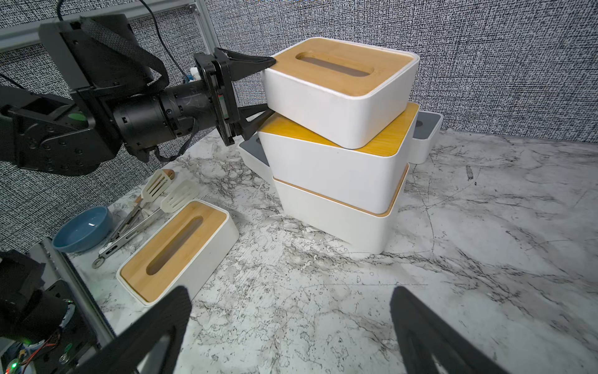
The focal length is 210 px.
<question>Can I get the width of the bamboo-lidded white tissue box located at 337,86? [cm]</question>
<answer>19 centimetres</answer>
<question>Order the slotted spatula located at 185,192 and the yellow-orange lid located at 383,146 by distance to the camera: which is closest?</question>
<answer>the yellow-orange lid</answer>
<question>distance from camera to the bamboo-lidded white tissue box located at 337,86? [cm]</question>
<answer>22 centimetres</answer>
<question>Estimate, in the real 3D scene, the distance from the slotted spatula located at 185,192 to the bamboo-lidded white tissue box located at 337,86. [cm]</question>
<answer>51 centimetres</answer>
